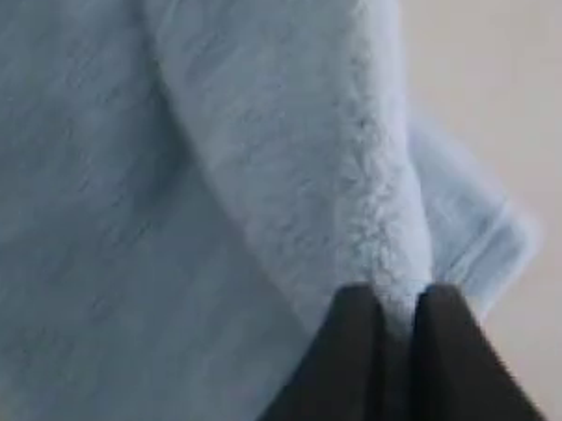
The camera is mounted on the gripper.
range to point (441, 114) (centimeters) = 31.9
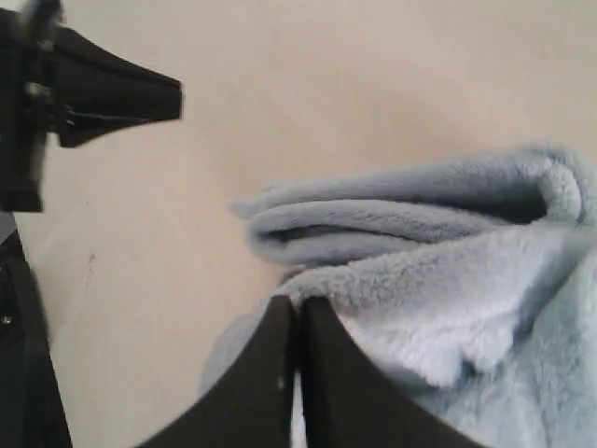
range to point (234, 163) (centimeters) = 44.0
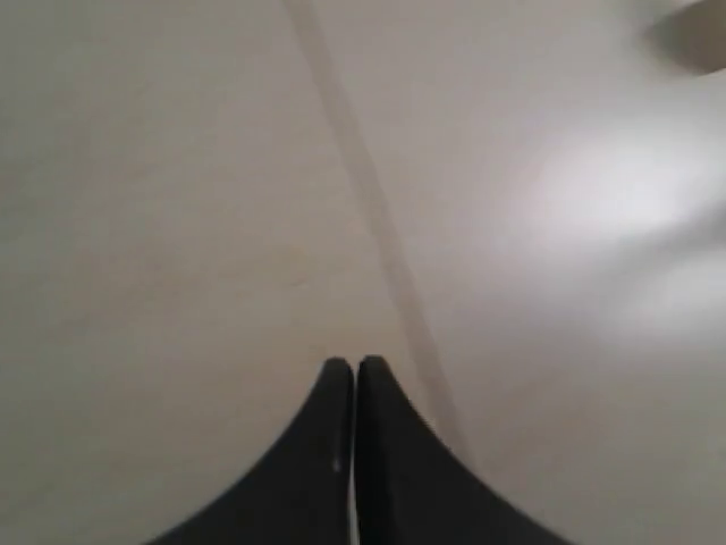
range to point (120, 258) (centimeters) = 26.2
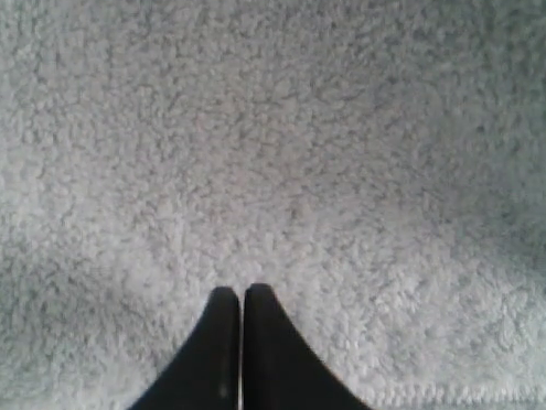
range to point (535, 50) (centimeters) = 14.6
